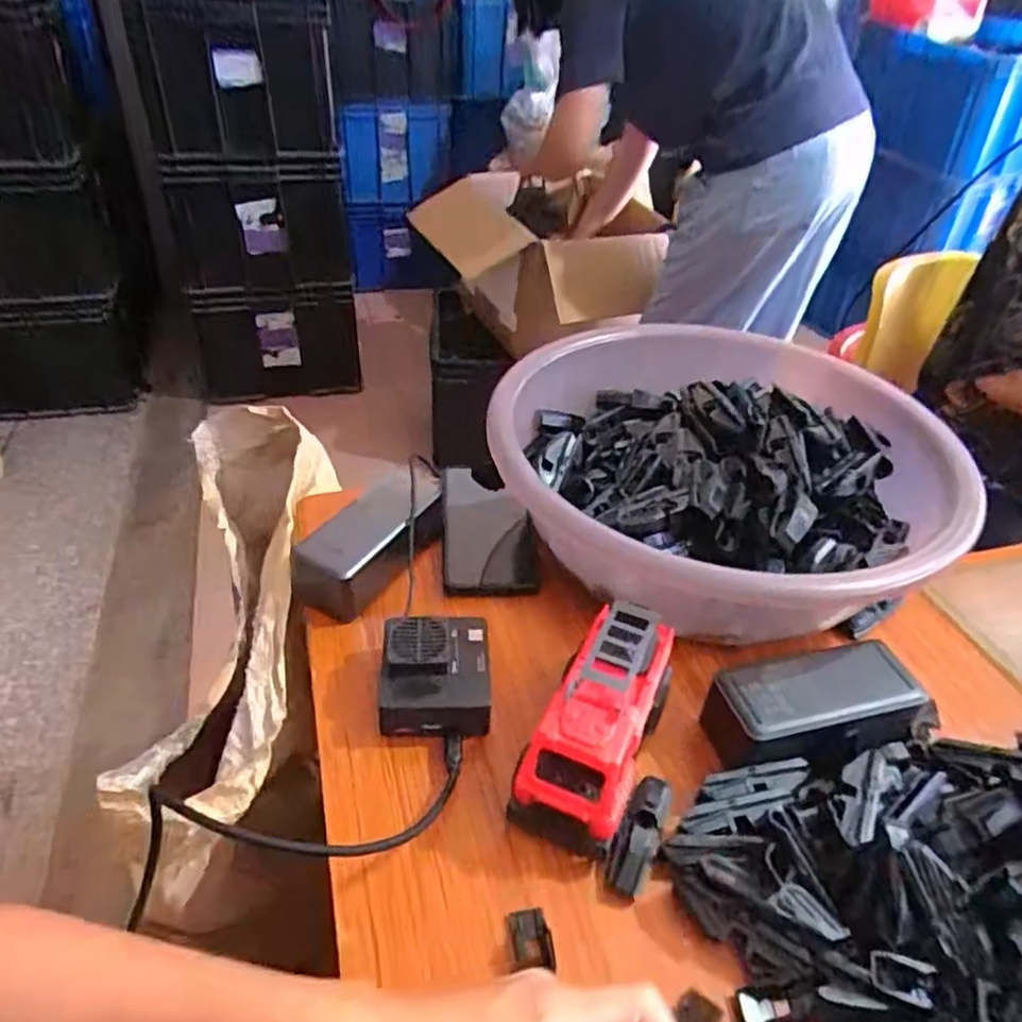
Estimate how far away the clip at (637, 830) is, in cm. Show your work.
Opposite edges: (663, 779), (616, 896)
Actual span ≈ 7.2 cm
Span in pixels = √((663 - 616)² + (896 - 779)²) = 126 px
Focal length ≈ 720 px
Distance = focal length × actual span / span in pixels = 720 × 7.2 / 126 = 41.1 cm
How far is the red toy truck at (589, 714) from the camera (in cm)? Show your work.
Opposite edges: (654, 614), (546, 838)
Actual span ≈ 14.9 cm
Span in pixels = √((654 - 546)² + (838 - 614)²) = 249 px
Distance = focal length × actual span / span in pixels = 720 × 14.9 / 249 = 43.1 cm
